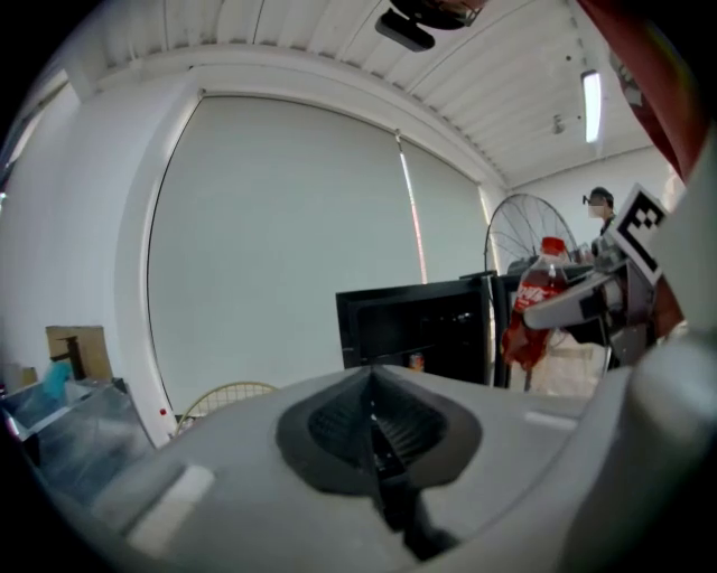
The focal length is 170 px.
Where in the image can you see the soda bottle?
(527, 339)

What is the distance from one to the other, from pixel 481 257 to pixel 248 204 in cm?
242.6

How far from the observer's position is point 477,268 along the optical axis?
184.6 cm

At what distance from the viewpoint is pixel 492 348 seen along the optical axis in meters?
0.371

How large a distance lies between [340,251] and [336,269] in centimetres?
11.4

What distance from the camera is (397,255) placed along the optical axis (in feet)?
4.000

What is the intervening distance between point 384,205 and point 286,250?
2.598ft

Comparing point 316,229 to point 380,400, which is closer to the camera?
point 380,400

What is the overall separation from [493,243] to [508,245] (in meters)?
0.278

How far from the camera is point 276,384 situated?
754 mm

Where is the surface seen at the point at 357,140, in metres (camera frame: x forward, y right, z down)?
(1.145, -0.067, -1.190)

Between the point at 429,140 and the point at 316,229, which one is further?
the point at 429,140

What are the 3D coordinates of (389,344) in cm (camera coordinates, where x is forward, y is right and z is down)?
(65.0, 9.4, 24.2)

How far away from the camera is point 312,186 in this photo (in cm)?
93.4

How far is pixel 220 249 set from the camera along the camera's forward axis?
672mm

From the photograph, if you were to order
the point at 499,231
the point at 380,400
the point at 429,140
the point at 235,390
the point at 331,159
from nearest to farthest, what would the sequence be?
1. the point at 380,400
2. the point at 235,390
3. the point at 331,159
4. the point at 429,140
5. the point at 499,231

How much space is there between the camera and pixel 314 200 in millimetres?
938

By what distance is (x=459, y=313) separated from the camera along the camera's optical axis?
437 mm
